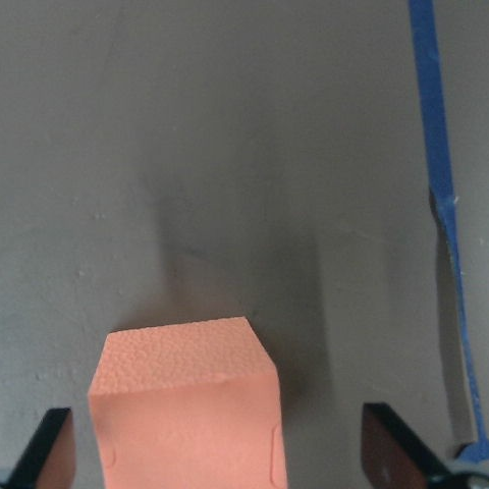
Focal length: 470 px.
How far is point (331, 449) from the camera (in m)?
0.219
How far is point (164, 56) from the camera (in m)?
0.192
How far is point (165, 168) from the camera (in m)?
0.199
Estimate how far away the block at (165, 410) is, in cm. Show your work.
Actual span ~ 6.0 cm
Opposite edges: (92, 416), (279, 401)
Span in the image = sqrt((279 - 92)**2 + (416 - 401)**2) = 188 px
Depth = focal length * actual span / span in the image = 470 * 6.0 / 188 = 15.0 cm
